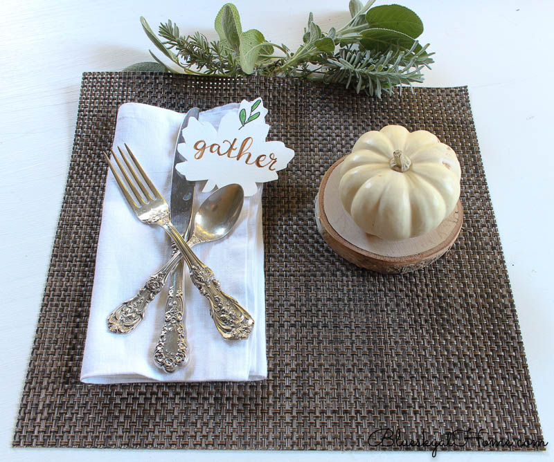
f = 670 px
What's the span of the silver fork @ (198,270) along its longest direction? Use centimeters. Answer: 17.2 centimeters
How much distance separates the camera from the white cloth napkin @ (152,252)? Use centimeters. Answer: 52.3 centimeters
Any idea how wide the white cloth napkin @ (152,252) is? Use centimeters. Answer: 12.8 centimeters
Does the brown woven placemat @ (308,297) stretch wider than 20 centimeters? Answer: yes
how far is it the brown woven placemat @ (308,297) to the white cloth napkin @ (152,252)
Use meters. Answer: 0.127 meters
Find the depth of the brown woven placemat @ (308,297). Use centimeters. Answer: 53.3 centimeters
